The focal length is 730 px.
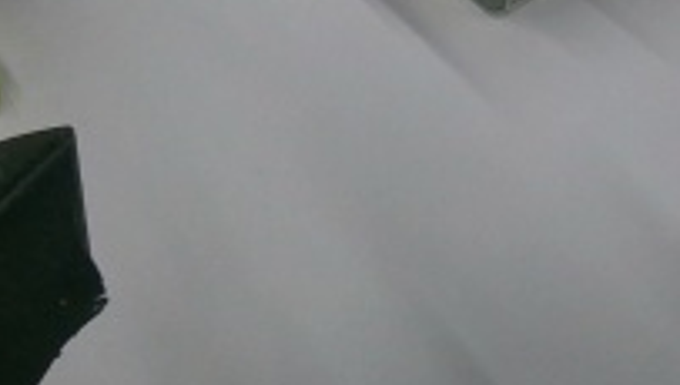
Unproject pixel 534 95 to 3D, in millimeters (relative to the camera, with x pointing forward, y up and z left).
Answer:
(174, 24, -48)

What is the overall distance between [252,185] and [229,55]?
3.8 centimetres

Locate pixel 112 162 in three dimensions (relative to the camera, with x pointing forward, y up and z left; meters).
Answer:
(0.161, 0.007, 0.049)

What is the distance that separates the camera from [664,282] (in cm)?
15.1

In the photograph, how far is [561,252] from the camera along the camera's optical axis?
15.3cm

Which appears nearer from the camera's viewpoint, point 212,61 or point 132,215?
point 132,215

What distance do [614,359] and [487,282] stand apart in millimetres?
28

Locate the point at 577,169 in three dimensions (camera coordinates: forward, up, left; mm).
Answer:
(164, 5, -54)

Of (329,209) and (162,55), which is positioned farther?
(162,55)

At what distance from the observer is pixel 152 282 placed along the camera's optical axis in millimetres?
147

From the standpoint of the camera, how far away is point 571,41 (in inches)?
7.24

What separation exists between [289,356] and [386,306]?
2.1cm

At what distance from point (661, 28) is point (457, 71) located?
60mm

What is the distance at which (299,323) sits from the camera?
144 millimetres

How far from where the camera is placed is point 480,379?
5.50 inches

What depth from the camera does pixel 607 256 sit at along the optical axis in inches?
6.04

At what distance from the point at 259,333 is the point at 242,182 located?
3.4 centimetres

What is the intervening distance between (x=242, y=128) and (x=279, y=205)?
0.022m

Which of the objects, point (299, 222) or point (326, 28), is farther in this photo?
point (326, 28)

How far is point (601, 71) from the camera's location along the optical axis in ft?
0.587

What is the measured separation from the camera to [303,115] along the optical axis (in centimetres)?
16.9
